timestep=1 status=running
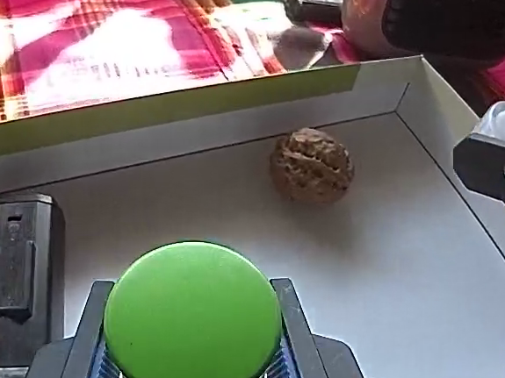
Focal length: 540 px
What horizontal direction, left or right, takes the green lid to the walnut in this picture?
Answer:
right
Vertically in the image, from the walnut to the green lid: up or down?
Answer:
down
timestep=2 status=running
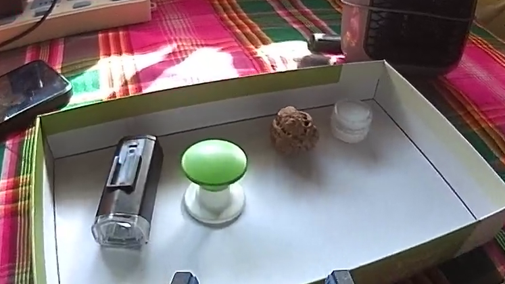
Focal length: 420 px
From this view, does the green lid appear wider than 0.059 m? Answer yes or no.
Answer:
no
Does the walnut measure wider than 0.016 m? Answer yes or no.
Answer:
yes
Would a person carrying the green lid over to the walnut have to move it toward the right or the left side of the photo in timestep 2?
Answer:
right
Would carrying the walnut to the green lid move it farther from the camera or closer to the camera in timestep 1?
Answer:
closer
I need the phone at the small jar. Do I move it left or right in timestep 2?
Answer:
right
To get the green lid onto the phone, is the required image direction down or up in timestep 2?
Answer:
up
